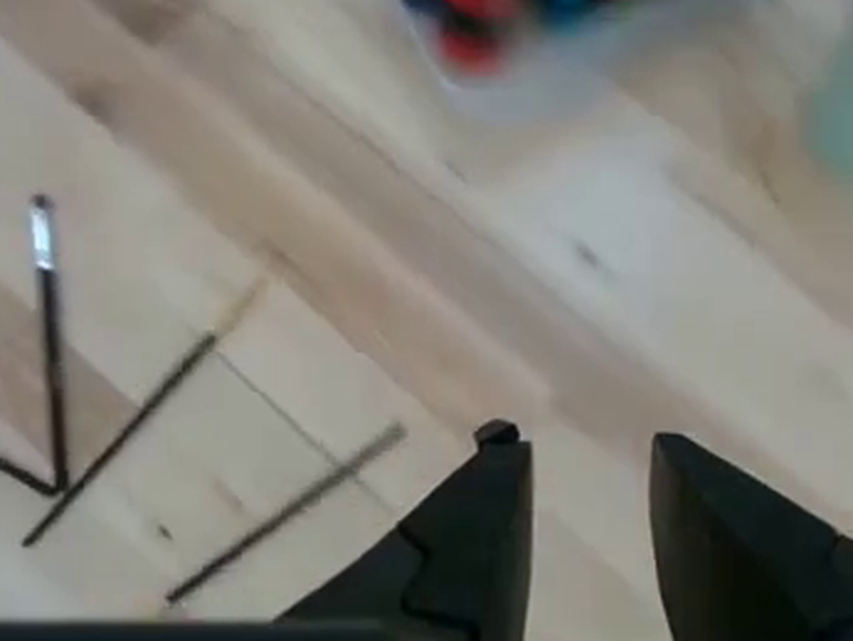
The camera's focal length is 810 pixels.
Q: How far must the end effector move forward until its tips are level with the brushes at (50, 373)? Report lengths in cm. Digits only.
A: 24.9
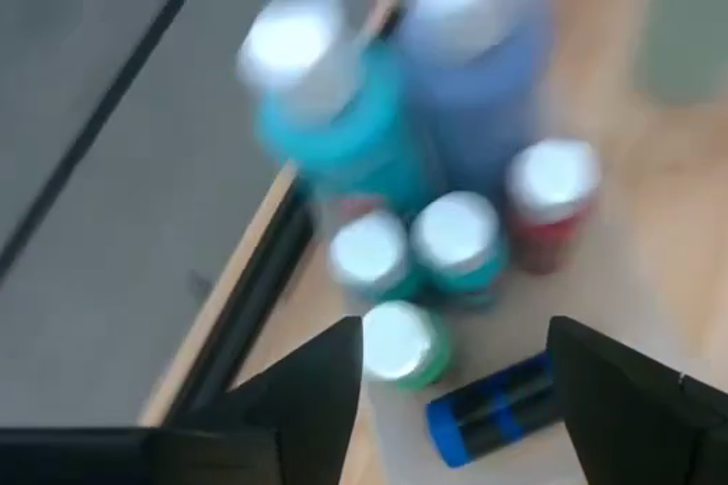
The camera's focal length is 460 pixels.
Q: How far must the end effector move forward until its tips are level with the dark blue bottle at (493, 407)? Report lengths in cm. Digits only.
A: 7.7
